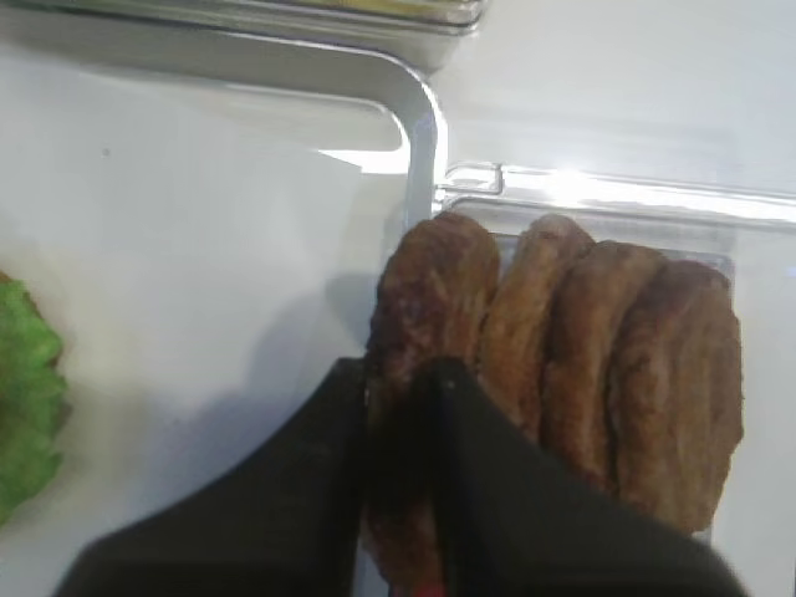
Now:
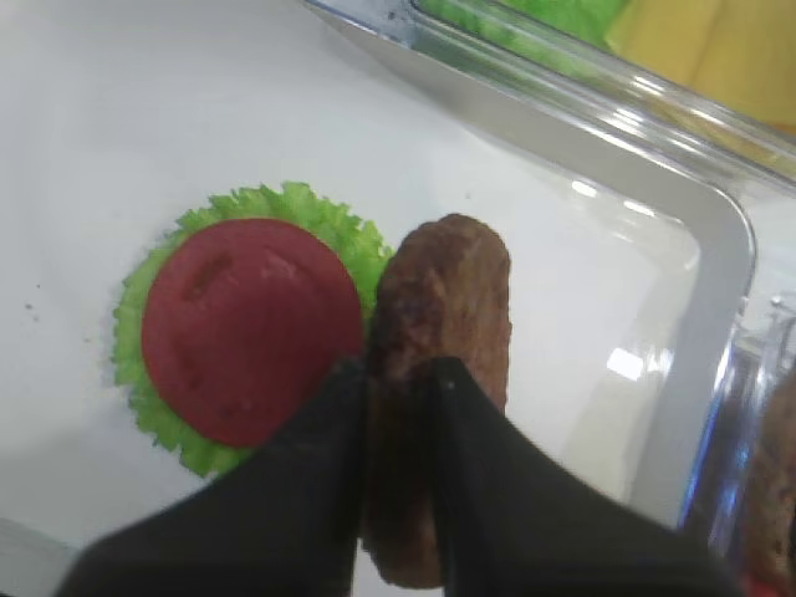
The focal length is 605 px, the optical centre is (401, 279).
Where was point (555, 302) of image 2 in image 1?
[249, 246]
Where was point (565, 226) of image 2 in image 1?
[239, 152]
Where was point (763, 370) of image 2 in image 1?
hidden
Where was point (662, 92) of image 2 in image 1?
out of view
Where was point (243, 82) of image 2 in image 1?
out of view
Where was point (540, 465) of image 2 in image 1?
on the gripper
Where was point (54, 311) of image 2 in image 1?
out of view
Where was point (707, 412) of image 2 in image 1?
hidden
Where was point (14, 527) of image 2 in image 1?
out of view
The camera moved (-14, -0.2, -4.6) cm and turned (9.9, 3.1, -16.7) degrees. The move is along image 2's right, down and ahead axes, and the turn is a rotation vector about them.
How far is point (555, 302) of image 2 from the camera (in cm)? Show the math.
Match in image 1: (249, 246)
Lens distortion: small
With the camera's turn undone = (249, 246) rotated by (-9.9, -3.1, 16.7) degrees = (215, 302)
Parallax in x = 215 - 555 = -340 px
Pixels from centre = 215 - 401 = -186 px
Depth = (focal length · move right - pixels from centre · move ahead) / parallax = (605 · (-14) - (-186) · (-4.6)) / (-340) = (-8470 - 855.6) / (-340) = -9325.6 / (-340) = 27.4 cm
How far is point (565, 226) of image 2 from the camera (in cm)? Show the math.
Match in image 1: (239, 152)
Lens distortion: small
With the camera's turn undone = (239, 152) rotated by (-9.9, -3.1, 16.7) degrees = (237, 211)
Parallax in x = 237 - 565 = -328 px
Pixels from centre = 237 - 401 = -164 px
Depth = (focal length · move right - pixels from centre · move ahead) / parallax = (605 · (-14) - (-164) · (-4.6)) / (-328) = (-8470 - 754.4) / (-328) = -9224.4 / (-328) = 28.1 cm
